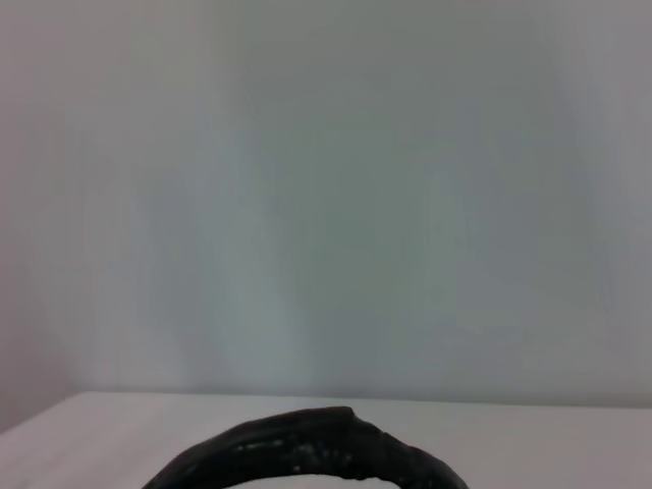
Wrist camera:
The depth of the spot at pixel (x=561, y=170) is 15.5 inches.
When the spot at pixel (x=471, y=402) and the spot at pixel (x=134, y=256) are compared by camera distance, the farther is the spot at pixel (x=134, y=256).
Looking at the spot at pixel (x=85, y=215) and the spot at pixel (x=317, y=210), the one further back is the spot at pixel (x=85, y=215).
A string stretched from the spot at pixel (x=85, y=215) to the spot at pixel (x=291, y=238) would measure 11.3 inches.
